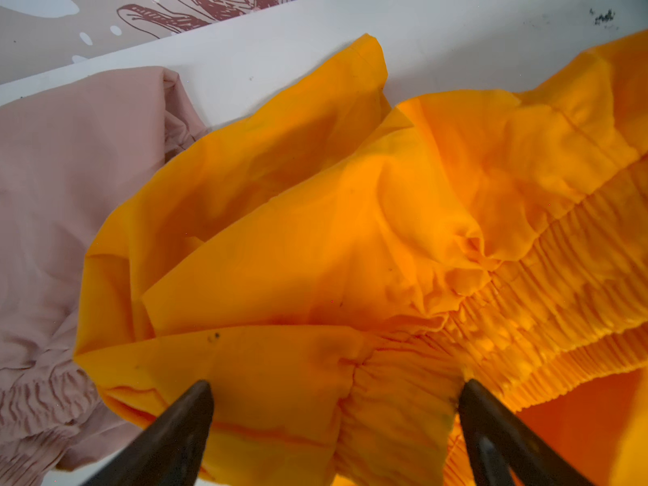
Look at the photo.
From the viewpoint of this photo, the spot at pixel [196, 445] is 3.5 inches away.
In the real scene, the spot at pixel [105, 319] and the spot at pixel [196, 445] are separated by 3.2 inches, point to point.
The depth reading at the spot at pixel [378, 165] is 4.5 inches.
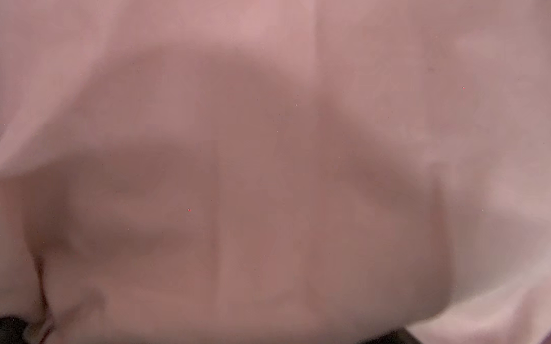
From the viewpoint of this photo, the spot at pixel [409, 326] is 4.2 inches away.
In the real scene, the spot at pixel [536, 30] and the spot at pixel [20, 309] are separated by 5.6 inches, point to point.
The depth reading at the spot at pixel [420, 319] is 4.3 inches.
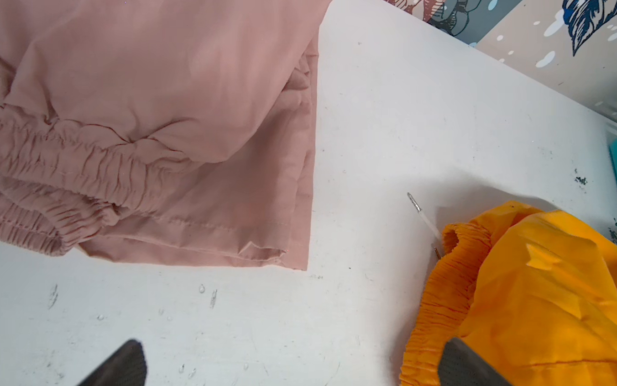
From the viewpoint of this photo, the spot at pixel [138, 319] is 8.0 inches away.
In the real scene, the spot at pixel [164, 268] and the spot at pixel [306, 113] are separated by 6.2 inches, point to point.
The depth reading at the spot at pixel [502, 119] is 17.0 inches.
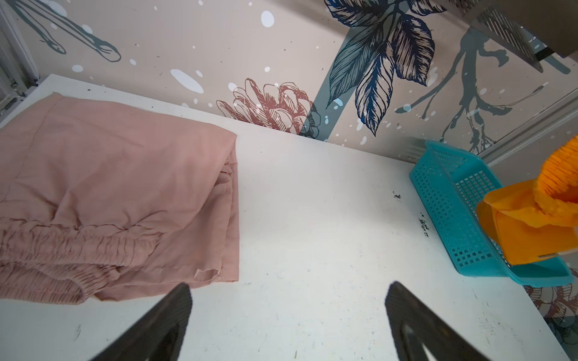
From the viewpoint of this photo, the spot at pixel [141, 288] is 9.8 inches away.
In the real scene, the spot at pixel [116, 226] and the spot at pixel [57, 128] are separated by 6.2 inches, point to point.
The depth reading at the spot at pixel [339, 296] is 13.4 inches.
